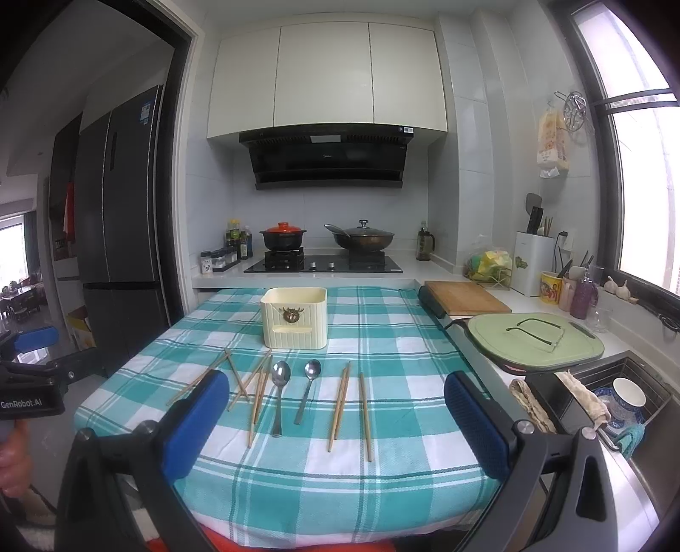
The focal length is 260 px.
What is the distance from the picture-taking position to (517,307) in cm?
73.2

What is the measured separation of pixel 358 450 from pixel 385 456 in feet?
0.138

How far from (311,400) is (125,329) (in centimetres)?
137.9

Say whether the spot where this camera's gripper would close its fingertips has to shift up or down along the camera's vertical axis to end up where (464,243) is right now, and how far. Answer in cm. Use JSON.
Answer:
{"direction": "up", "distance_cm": 27.0}

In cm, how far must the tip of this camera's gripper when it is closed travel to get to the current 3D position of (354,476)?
26.7

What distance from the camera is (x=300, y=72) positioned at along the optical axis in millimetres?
973

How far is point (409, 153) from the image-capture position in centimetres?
142.6

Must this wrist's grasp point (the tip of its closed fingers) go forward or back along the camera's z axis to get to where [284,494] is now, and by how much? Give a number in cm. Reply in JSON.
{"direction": "forward", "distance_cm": 13.3}

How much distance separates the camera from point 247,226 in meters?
1.541

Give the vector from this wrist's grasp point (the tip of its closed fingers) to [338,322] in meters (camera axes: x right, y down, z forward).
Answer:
(0.008, 0.051, 0.670)

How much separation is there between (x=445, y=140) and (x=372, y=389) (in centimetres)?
125.0

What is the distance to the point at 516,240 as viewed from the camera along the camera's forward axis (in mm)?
882

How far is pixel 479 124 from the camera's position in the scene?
0.913m

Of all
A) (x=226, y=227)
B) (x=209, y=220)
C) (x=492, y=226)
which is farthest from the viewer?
(x=226, y=227)

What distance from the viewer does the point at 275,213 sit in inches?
61.84

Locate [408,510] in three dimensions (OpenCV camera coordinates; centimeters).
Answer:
(9.3, 27.6, 23.7)

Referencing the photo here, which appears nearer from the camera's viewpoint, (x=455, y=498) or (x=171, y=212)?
(x=455, y=498)

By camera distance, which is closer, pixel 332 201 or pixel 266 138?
pixel 266 138

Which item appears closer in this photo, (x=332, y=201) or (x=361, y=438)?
(x=361, y=438)

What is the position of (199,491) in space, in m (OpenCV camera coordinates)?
(-0.188, 0.275, 0.248)

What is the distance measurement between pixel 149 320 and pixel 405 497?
138.5 cm

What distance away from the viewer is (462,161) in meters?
0.985

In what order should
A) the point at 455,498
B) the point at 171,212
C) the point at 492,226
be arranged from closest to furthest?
the point at 455,498
the point at 171,212
the point at 492,226

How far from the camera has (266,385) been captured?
0.493 metres

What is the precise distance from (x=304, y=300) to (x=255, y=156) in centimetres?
102.8

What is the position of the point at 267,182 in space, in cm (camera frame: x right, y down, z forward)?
(-40.8, -66.3, 142.6)

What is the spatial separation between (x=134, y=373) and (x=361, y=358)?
1.854ft
